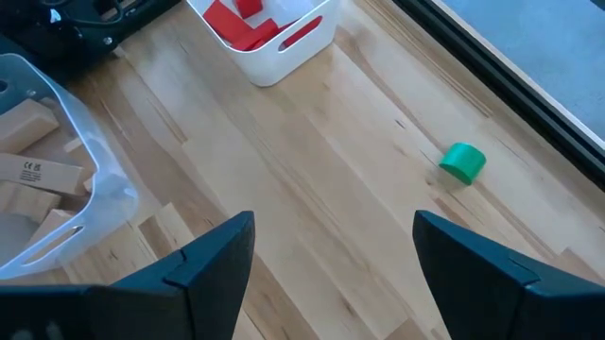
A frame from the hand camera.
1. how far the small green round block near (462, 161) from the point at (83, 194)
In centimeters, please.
roughly 40.8 centimeters
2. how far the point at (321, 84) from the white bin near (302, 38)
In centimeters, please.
roughly 5.9 centimeters
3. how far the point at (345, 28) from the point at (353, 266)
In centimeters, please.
roughly 28.4 centimeters
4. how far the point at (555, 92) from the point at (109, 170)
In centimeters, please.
roughly 158.0 centimeters
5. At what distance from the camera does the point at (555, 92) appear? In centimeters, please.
roughly 125.7 centimeters
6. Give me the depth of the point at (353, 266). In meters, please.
roughly 0.314 meters
